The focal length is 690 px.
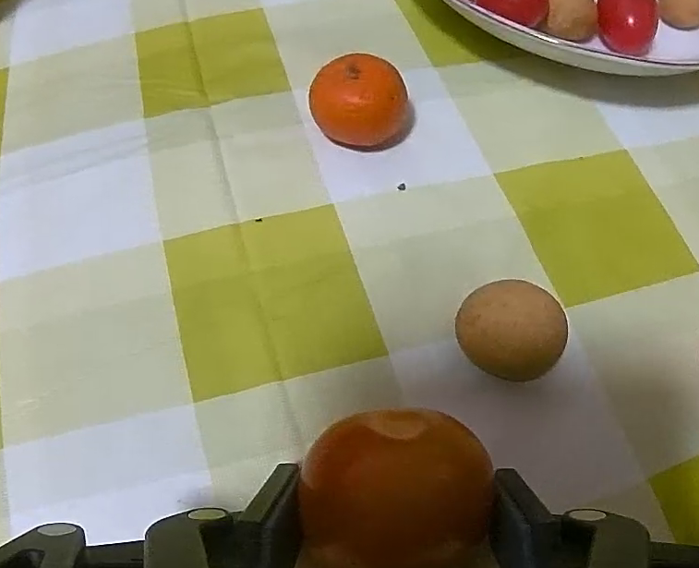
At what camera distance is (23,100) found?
24.4 cm

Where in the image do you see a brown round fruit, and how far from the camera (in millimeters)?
[511,330], 173 millimeters

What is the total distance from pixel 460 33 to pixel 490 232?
4.08 inches

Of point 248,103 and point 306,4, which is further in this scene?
point 306,4

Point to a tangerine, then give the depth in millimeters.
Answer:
(358, 101), 215 millimeters

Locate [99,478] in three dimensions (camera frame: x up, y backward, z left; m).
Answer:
(-0.049, -0.166, 0.066)

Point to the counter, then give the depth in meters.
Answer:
[54, 274], 0.200 meters

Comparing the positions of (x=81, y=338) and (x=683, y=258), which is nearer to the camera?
(x=81, y=338)

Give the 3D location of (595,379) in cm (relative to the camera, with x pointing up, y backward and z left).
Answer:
(-2.7, -18.7, -7.0)

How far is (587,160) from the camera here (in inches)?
9.24

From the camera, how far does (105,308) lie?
0.638 ft

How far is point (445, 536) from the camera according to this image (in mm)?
121

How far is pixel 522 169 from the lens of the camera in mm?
230

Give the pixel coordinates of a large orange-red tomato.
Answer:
[395, 501]

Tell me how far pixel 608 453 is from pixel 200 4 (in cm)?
23.8

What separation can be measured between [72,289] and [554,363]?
14.2 centimetres

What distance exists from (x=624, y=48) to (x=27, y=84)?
0.238 metres

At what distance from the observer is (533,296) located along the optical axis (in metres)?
0.178

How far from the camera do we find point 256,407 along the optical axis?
0.588ft

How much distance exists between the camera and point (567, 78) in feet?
0.847

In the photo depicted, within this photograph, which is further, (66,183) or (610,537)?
(66,183)
